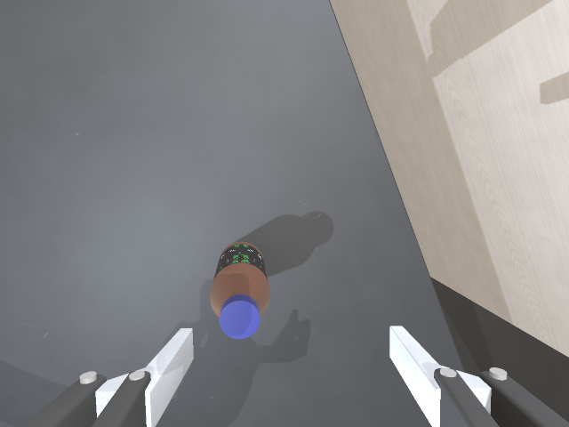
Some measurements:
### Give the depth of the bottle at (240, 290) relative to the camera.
The depth of the bottle at (240, 290) is 28.2 centimeters.

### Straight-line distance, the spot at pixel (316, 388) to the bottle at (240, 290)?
Taking depth into account, the spot at pixel (316, 388) and the bottle at (240, 290) are 24.3 centimeters apart.

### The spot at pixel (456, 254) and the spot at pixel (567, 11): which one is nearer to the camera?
Of the spot at pixel (456, 254) and the spot at pixel (567, 11), the one in front from the camera's view is the spot at pixel (567, 11).

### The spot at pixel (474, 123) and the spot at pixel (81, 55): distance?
The real-world distance between the spot at pixel (474, 123) and the spot at pixel (81, 55) is approximately 69.0 centimeters.

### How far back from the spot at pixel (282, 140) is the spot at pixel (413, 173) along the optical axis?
Subtracting the depth of the spot at pixel (282, 140) from that of the spot at pixel (413, 173) gives 66.5 centimeters.

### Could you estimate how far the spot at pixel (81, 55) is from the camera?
The spot at pixel (81, 55) sits 37.1 centimeters from the camera.

